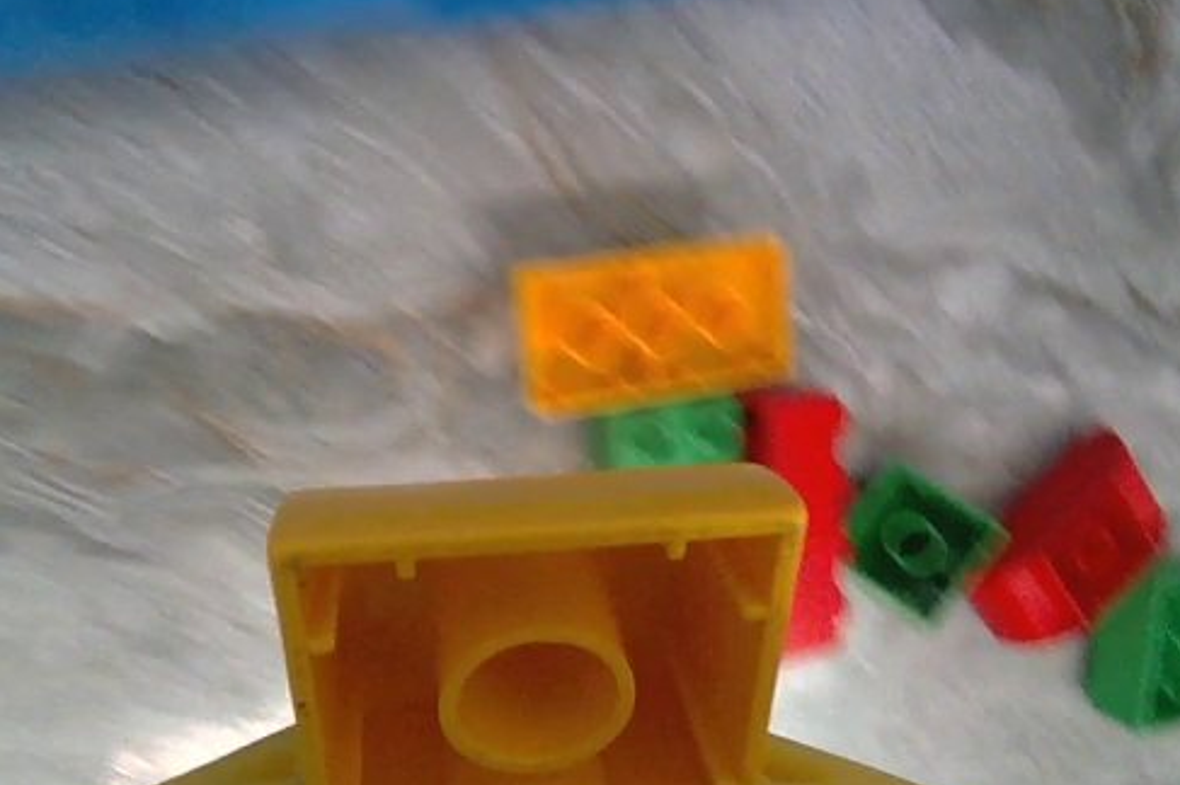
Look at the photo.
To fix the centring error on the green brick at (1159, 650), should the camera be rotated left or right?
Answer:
right
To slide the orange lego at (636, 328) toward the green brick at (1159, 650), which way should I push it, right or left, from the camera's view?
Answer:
right
